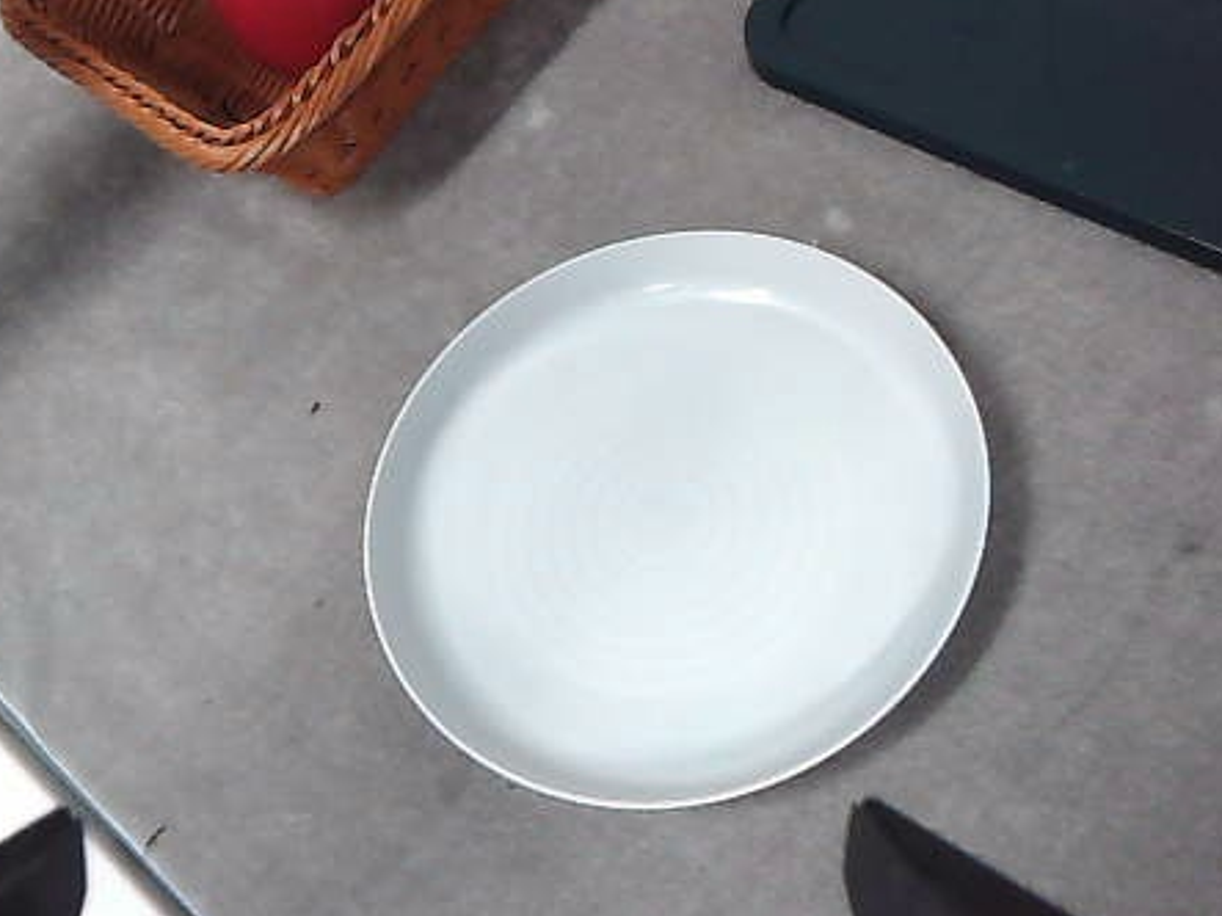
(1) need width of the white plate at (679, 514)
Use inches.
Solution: 7.3 in
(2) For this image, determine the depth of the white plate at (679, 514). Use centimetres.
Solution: 37.9 cm
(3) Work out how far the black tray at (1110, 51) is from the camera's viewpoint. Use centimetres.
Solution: 38.6 cm
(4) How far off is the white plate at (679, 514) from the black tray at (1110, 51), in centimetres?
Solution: 19.6 cm
